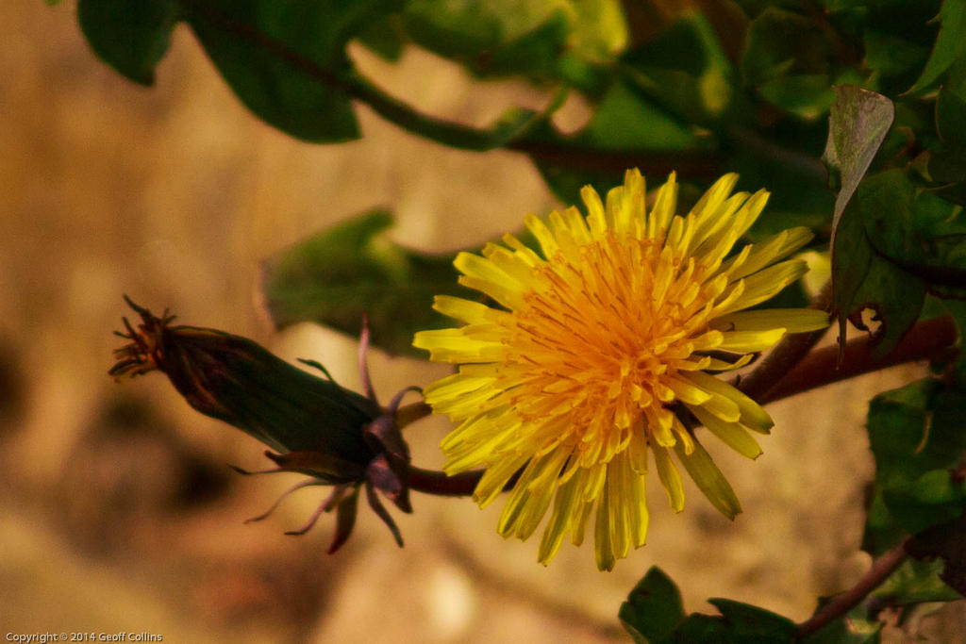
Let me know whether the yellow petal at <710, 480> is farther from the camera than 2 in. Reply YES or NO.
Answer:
YES
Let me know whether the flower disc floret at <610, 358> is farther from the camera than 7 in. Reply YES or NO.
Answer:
NO
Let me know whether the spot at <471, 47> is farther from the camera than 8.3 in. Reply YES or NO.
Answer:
NO
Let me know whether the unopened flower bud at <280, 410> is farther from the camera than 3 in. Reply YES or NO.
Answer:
YES
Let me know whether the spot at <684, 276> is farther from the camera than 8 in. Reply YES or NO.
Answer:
NO
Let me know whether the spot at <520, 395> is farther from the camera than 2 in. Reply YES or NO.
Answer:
YES
